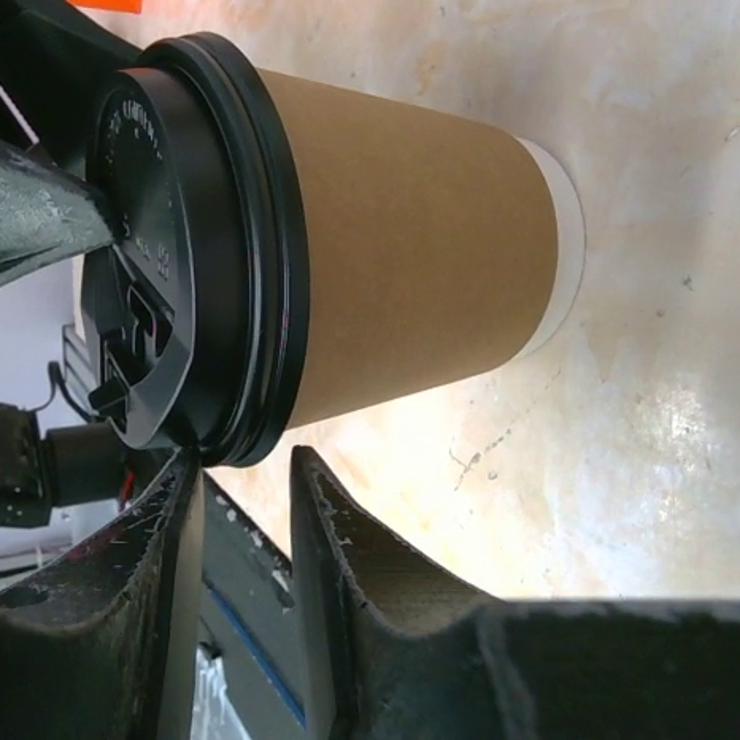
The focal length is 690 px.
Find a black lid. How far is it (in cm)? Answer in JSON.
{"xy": [197, 286], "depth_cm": 11.3}
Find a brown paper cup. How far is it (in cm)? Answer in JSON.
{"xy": [440, 200], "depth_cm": 13.6}
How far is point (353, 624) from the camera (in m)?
0.065
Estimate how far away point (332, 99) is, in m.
0.134
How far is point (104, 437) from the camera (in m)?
0.532
